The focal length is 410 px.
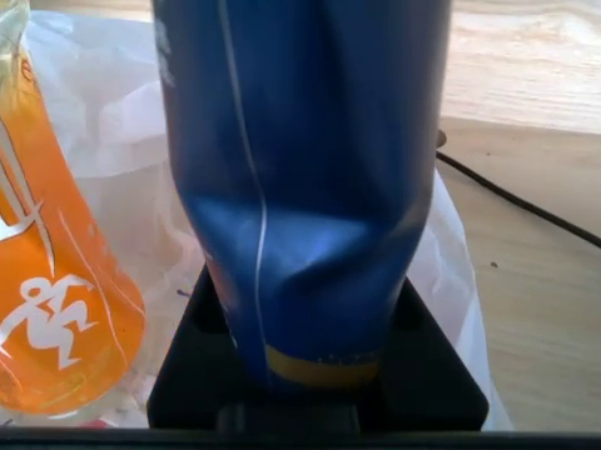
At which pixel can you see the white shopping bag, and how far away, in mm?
(135, 138), 202 mm

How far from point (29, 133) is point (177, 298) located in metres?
0.12

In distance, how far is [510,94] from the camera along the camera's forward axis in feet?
1.12

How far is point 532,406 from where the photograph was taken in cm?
17.8

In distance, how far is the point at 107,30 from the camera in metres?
0.18

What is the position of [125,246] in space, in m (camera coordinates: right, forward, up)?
(-0.094, 0.212, -0.012)

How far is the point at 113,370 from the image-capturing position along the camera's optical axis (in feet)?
0.51

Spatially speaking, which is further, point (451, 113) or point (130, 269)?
point (451, 113)

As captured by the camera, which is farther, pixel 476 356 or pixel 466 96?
pixel 466 96

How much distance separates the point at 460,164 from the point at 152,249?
0.22 m

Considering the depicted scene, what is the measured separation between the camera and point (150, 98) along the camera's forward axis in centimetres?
19.3

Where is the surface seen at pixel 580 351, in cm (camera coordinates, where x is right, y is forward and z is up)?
(12.6, 19.7, -5.7)

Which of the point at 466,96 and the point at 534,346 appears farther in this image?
the point at 466,96

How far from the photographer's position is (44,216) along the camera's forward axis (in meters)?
0.11

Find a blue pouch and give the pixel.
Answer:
[302,188]

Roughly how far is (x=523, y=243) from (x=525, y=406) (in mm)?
103

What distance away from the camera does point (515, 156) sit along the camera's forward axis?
0.32 metres

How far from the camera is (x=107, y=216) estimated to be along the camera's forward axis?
0.21m

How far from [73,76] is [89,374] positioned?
5.07 inches
